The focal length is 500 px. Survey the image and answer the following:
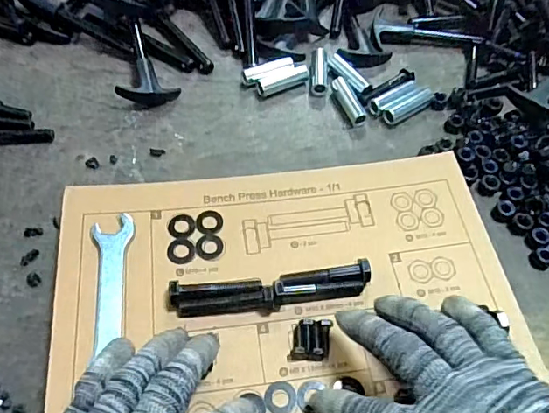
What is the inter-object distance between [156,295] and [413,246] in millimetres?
183

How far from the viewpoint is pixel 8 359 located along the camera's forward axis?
1.087ft

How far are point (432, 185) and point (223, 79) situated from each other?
0.228 metres

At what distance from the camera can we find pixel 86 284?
13.02 inches

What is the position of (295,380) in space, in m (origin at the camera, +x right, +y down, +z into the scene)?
(0.013, 0.106, 0.309)

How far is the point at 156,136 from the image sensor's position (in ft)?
1.464

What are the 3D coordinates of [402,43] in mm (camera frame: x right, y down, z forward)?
(134, -171, 529)

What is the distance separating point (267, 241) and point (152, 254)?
3.17 inches

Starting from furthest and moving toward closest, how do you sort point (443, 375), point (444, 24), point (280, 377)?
point (444, 24) > point (280, 377) > point (443, 375)

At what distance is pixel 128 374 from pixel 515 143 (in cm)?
36.3

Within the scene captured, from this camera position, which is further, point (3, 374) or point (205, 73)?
point (205, 73)

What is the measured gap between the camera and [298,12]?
0.504m

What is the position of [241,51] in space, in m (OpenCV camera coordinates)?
(-0.033, -0.155, 0.503)

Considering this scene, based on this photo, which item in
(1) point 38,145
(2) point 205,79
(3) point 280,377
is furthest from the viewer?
(2) point 205,79

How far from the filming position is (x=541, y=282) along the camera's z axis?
38.1 cm

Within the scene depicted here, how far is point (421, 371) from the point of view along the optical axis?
251 millimetres

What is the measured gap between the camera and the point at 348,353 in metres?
0.316

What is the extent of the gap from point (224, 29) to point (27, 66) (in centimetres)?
19.6

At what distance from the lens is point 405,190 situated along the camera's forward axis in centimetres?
38.7

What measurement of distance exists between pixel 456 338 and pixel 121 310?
203mm

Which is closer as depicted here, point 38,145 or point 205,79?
point 38,145

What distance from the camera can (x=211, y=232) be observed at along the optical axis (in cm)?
36.3

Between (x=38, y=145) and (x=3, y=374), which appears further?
(x=38, y=145)
